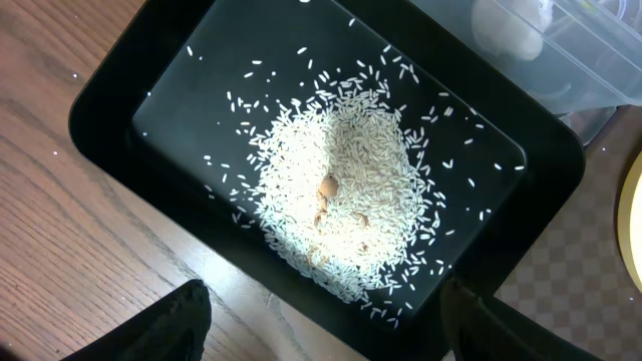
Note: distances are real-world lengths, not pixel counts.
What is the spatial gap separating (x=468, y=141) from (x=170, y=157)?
21.2cm

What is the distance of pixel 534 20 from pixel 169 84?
0.730ft

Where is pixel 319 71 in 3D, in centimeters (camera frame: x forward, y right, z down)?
(22.6, -0.3, -7.6)

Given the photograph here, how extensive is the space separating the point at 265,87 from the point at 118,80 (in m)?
0.091

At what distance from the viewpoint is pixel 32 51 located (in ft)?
0.739

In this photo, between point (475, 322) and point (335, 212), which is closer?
point (475, 322)

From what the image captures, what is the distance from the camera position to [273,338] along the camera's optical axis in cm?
24.1

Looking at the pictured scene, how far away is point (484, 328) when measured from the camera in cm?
7.4

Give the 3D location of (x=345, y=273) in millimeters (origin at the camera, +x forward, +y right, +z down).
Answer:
(234, 16, 66)

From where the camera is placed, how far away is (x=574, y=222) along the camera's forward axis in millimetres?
237

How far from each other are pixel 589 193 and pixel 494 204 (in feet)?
0.234

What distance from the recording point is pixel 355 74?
0.227m

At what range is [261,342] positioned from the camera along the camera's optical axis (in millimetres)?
241

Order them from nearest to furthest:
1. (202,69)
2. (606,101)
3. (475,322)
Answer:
(475,322), (606,101), (202,69)

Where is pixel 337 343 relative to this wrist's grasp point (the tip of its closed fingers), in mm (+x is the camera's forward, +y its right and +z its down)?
(146, 11, 87)

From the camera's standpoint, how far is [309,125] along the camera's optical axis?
8.96 inches

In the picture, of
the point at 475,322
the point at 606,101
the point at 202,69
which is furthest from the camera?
the point at 202,69

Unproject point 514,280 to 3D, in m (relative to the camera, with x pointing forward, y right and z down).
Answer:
(0.240, 0.141, 0.073)

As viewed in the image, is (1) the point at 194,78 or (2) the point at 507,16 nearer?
(2) the point at 507,16

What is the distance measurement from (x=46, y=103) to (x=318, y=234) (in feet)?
0.698

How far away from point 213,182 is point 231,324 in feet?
0.348

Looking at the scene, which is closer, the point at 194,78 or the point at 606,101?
the point at 606,101

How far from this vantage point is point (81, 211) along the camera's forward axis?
23.3 centimetres

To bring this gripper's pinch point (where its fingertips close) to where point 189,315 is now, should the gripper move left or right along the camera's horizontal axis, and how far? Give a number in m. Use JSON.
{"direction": "left", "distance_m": 0.034}

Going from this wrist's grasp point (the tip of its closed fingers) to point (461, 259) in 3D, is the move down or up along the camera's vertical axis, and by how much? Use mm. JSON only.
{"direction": "down", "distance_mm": 23}

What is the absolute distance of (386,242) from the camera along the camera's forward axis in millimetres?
233

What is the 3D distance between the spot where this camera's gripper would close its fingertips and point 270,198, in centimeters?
14.2
